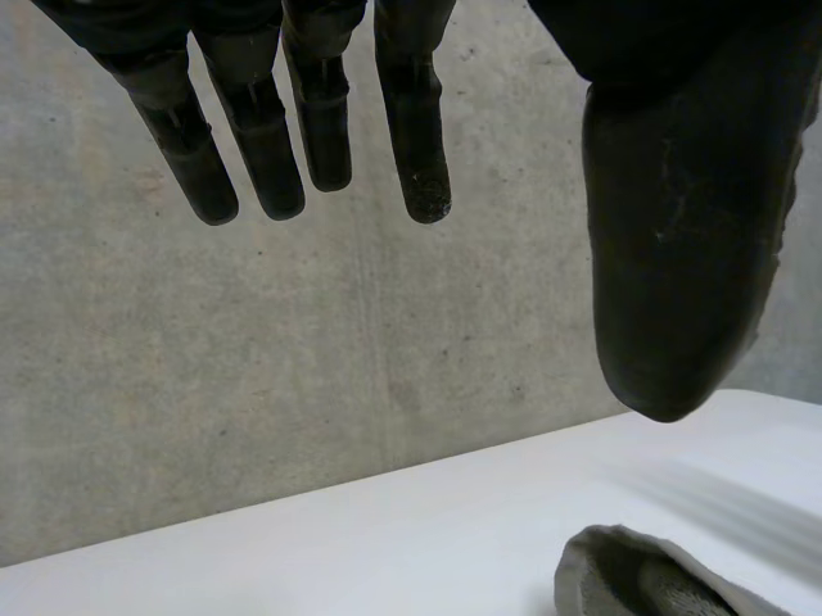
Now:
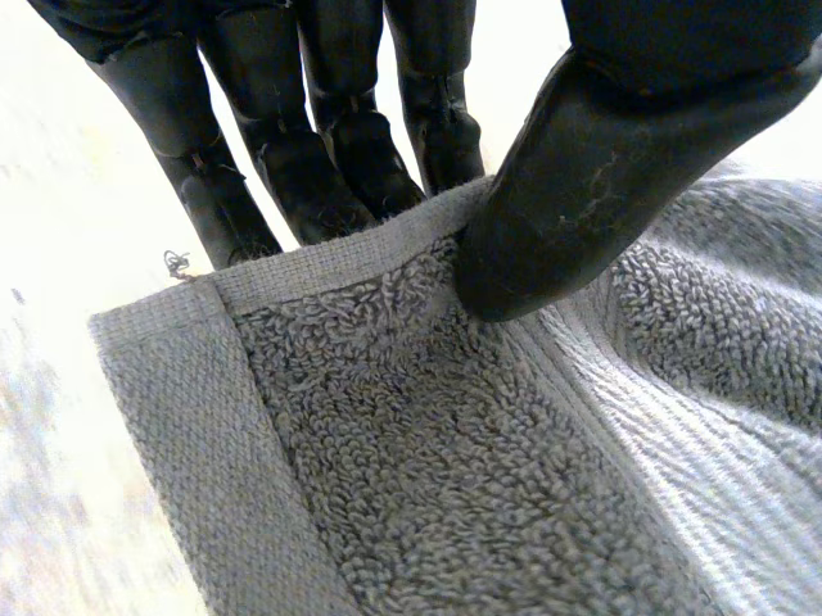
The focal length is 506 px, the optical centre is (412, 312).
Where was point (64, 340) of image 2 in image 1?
out of view
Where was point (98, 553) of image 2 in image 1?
out of view
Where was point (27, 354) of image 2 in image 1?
out of view
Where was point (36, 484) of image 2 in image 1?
out of view
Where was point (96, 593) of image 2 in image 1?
out of view
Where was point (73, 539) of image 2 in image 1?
out of view
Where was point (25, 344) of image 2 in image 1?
out of view
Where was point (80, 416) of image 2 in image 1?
out of view
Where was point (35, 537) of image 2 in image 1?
out of view
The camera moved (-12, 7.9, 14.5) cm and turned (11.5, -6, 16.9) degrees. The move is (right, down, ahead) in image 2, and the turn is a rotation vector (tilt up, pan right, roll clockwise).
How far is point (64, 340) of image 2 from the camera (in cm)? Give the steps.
Same point in image 1: out of view, so can't triangulate
Estimated depth ≈ 43.1 cm
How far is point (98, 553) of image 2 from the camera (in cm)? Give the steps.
Same point in image 1: out of view, so can't triangulate
Estimated depth ≈ 40.4 cm
